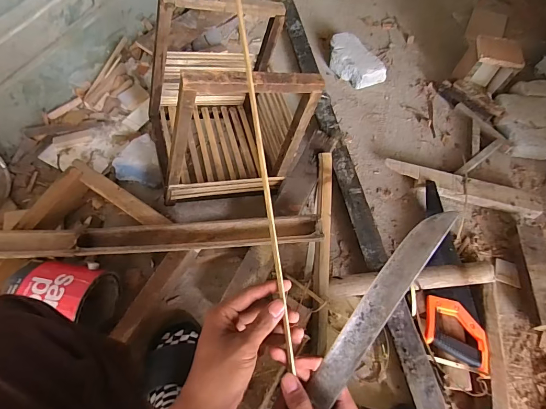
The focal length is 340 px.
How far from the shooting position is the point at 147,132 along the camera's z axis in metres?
0.956

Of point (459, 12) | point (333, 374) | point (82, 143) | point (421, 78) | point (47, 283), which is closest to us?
point (333, 374)

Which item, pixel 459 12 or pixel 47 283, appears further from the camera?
pixel 459 12

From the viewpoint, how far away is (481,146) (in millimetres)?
986

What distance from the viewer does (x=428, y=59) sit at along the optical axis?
3.930ft

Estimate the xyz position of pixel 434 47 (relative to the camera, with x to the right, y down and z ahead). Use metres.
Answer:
(0.585, -0.569, 1.204)

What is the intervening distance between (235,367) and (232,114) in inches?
30.40

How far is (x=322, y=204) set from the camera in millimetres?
821

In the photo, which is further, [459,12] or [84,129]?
[459,12]

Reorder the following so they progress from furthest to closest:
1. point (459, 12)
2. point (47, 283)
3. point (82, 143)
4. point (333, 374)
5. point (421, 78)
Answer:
point (459, 12) > point (421, 78) > point (82, 143) > point (47, 283) > point (333, 374)

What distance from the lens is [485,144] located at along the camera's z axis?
984 mm

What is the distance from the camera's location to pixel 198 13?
115.1 centimetres

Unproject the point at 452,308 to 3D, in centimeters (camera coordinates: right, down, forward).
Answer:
(38.5, 22.1, 75.3)

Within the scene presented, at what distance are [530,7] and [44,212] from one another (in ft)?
5.961

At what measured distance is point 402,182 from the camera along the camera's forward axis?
0.951 meters

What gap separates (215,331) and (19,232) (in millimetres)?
615

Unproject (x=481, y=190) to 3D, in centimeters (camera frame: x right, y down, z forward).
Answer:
(55.2, -4.0, 91.1)

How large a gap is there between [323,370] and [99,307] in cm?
54.4

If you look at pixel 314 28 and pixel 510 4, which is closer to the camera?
pixel 314 28

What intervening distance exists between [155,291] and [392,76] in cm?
99.1

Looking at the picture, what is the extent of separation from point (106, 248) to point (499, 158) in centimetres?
107.4

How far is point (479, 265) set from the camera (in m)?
0.737

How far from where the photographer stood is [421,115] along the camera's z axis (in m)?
1.061
